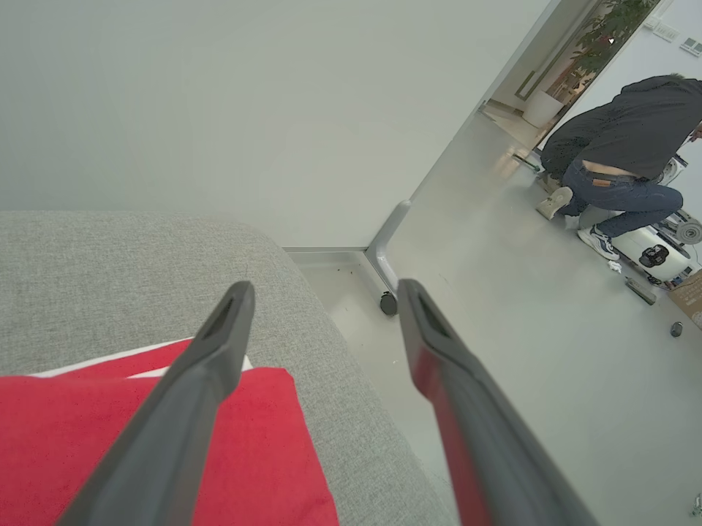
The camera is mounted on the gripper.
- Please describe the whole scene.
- A two-fingered gripper is held over a grey textured surface with red fabric on it. Behind it are a pale panel and a light, smooth floor, with someone in dark clothes crouching beside some equipment at the upper right. A potted plant stands farther back, and the view is tilted.
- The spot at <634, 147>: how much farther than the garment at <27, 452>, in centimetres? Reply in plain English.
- In this image, the spot at <634, 147> is behind the garment at <27, 452> by roughly 171.0 centimeters.
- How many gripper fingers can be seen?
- Two gripper fingers can be seen.
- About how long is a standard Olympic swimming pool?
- An Olympic swimming pool is 50 metres long.
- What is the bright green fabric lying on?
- The fabric is red, and it lies on a grey surface.
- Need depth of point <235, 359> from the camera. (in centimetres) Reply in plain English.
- The depth of point <235, 359> is 8.7 centimeters.
